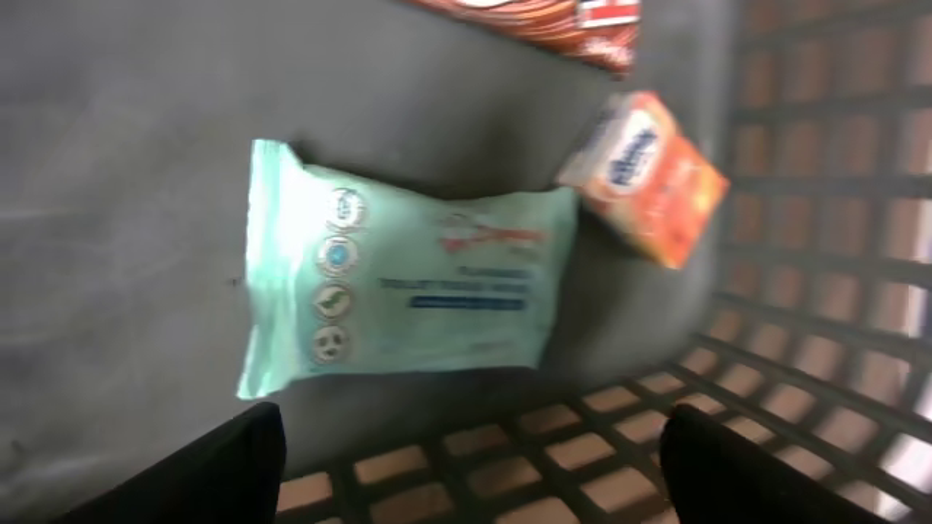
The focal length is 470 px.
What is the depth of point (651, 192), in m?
0.209
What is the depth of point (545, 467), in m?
0.182
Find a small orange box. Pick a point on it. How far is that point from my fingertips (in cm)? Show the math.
Where the fingertips would meet: at (464, 430), depth ≈ 9.5 cm
Small orange box: at (645, 181), depth ≈ 20.5 cm
Ahead = object depth - fingertip depth = 20.5 - 9.5 = 11.0 cm
Right of the fingertips ≈ 7.8 cm
Down from the fingertips ≈ -6.9 cm
Straight-line distance = sqrt(ahead^2 + right^2 + down^2) = sqrt(11.0^2 + 7.8^2 + (-6.9)^2) = 15.1 cm
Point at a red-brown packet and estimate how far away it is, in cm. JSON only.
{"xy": [584, 28], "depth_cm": 19.3}
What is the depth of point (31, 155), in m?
0.137
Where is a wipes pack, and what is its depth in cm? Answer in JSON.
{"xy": [402, 281], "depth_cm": 17.9}
